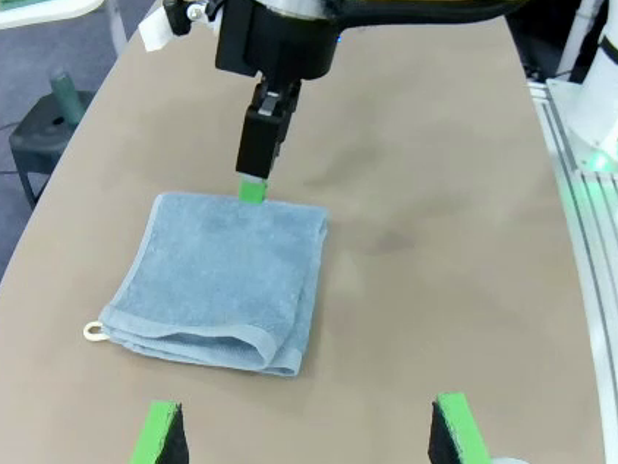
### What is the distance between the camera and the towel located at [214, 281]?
About 49.5 centimeters.

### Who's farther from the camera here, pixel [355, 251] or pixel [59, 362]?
Pixel [355, 251].

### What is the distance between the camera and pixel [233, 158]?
About 60.0 centimeters.

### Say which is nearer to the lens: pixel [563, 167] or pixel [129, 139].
Pixel [129, 139].

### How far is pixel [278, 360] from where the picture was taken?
About 44.6 centimeters.

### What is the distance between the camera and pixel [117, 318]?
About 46.8 centimeters.

